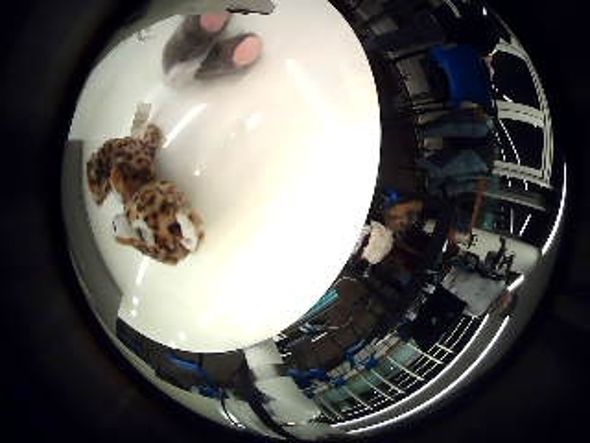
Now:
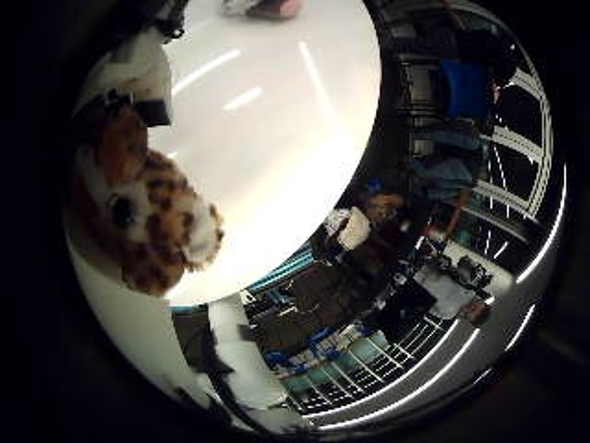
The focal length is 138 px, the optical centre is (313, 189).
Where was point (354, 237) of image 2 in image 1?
[379, 250]
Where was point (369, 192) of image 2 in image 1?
[387, 203]
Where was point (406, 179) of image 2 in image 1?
[422, 179]
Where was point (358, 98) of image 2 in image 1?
[359, 139]
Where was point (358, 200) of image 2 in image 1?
[377, 213]
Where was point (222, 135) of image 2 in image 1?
[221, 232]
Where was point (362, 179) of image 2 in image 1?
[379, 191]
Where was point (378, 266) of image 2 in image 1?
[407, 275]
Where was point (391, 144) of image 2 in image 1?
[400, 146]
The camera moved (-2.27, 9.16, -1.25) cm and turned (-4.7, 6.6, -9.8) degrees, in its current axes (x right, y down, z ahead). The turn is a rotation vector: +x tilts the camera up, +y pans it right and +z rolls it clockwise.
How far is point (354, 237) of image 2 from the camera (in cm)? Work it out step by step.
Same point in image 1: (379, 250)
Lens distortion: too large to triangulate
Depth ≈ 119.1 cm
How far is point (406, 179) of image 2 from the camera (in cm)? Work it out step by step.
Same point in image 1: (422, 179)
Lens distortion: too large to triangulate
Depth ≈ 212.4 cm
